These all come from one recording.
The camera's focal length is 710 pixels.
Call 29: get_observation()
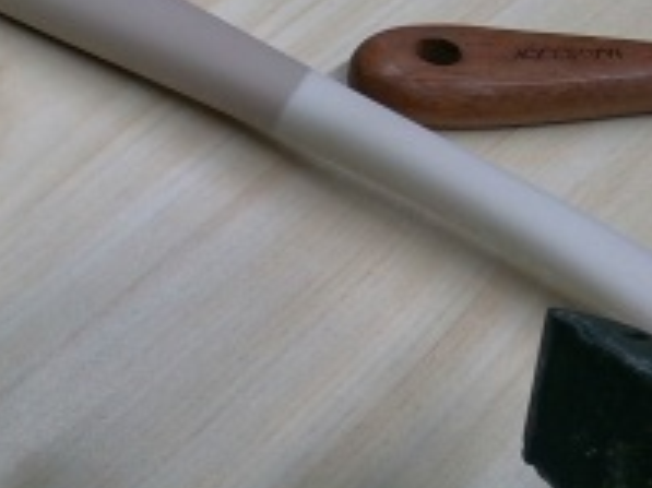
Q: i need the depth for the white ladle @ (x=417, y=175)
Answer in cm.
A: 14.0 centimeters
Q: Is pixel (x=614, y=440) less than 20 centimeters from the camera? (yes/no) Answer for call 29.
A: yes
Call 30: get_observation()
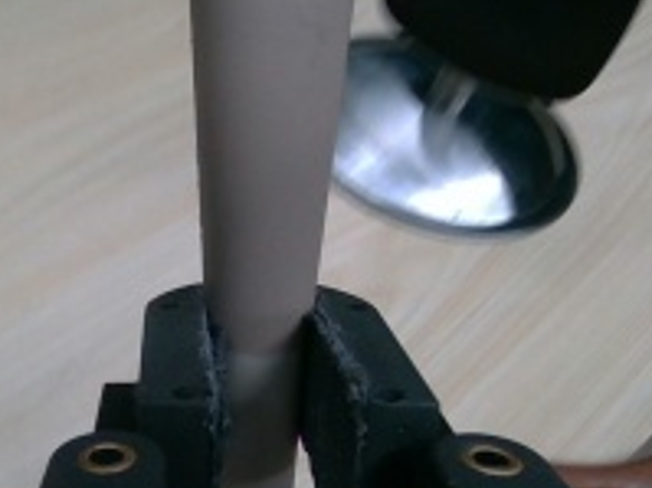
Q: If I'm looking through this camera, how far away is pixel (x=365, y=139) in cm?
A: 34.8 centimeters
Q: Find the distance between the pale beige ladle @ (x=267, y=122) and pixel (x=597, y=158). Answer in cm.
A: 35.7 centimeters
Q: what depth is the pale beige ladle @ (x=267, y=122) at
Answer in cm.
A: 6.7 centimeters
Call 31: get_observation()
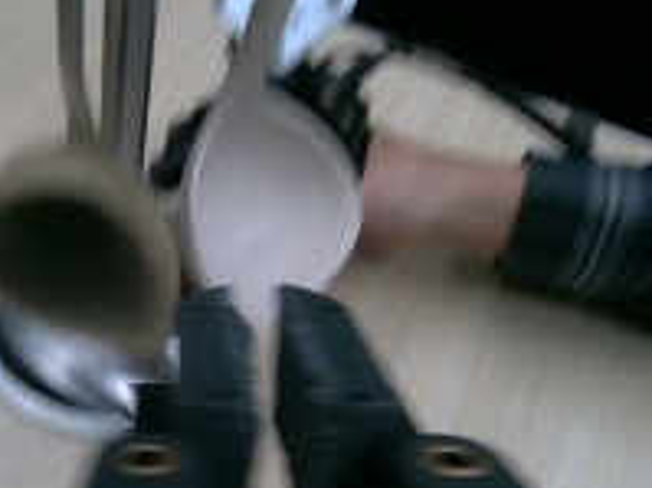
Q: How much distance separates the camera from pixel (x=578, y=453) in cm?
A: 38.6 centimeters
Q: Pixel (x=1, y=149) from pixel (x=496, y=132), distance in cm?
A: 35.2 centimeters
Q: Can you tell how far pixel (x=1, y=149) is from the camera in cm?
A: 42.7 centimeters
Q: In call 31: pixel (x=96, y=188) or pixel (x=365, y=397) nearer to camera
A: pixel (x=365, y=397)
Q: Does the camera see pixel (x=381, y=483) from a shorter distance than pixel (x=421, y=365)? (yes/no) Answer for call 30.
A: yes
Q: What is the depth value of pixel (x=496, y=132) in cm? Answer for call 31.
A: 56.1 centimeters
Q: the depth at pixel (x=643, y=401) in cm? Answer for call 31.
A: 42.2 centimeters
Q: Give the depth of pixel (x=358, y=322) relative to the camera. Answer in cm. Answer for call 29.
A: 13.6 centimeters
